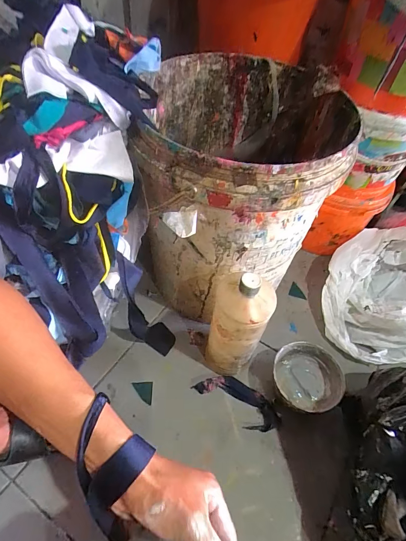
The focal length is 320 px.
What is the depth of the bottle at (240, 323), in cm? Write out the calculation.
Opposite edges: (250, 272), (231, 374)
True size ≈ 16.4 cm
Size in the image = √((250 - 231)² + (374 - 272)²) = 104 px
Depth = focal length · true size / size in the image = 320 · 16.4 / 104 = 50.5 cm
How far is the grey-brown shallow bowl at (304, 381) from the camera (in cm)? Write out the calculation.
Opposite edges: (272, 377), (344, 377)
True size ≈ 12.2 cm
Size in the image = 344 - 272 = 72 px
Depth = focal length · true size / size in the image = 320 · 12.2 / 72 = 54.2 cm
